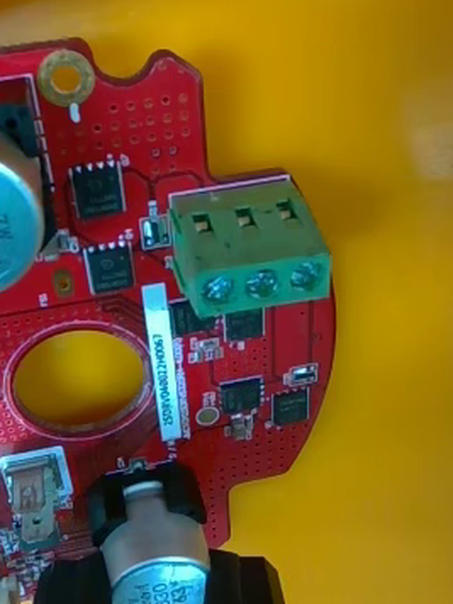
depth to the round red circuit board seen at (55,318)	0.086 m
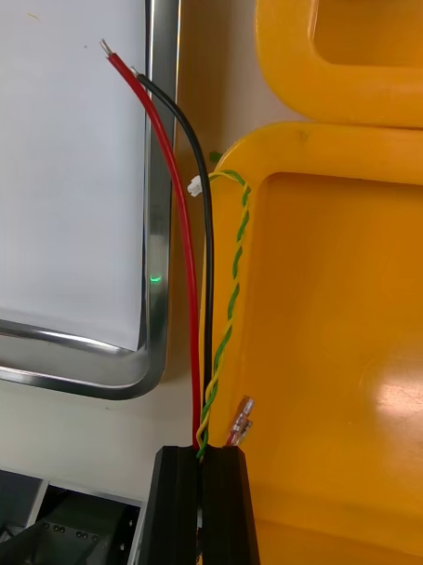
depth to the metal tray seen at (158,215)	0.180 m
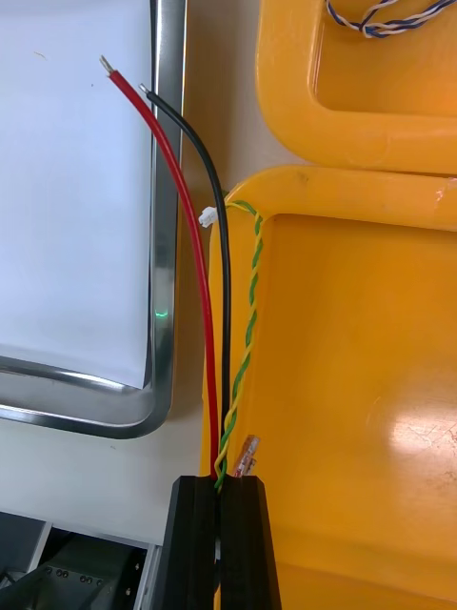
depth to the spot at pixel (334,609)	0.266 m
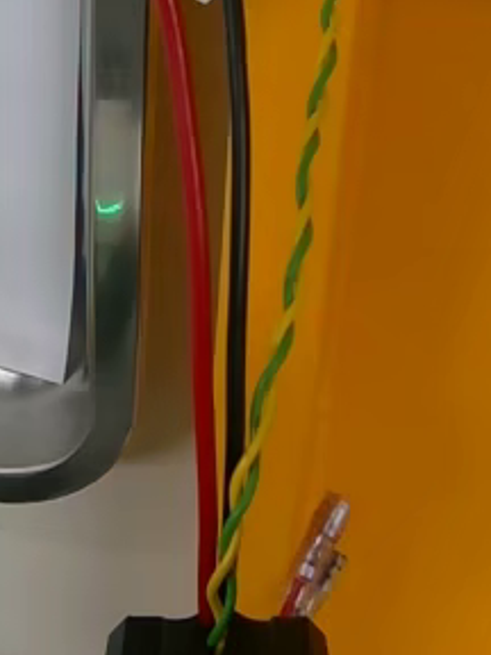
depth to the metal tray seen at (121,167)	0.184 m
